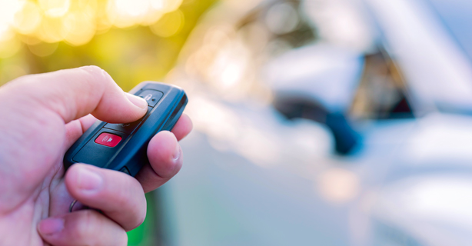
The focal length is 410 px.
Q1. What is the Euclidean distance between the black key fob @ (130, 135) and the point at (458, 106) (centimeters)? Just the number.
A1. 15.0

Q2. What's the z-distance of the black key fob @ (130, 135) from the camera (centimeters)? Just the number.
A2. 17.9

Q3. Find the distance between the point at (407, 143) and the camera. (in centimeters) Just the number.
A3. 19.1

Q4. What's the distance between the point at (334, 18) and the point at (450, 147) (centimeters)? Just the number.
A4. 10.5

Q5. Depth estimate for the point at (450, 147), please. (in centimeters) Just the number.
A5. 18.0

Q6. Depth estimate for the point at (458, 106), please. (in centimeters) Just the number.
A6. 18.9

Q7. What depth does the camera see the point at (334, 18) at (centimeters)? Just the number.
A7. 24.7

